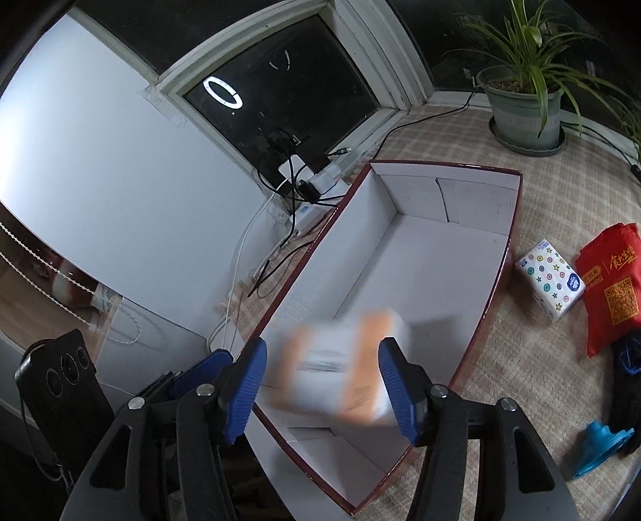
Looking at the surface at (181, 184) and the surface at (289, 438), the one further back is the surface at (181, 184).
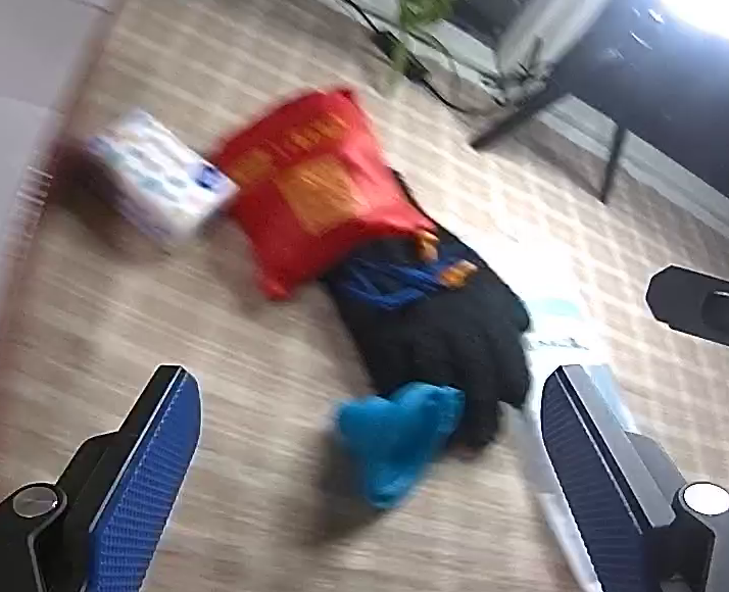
Looking at the surface at (621, 129) and the surface at (100, 236), the one further back is the surface at (621, 129).
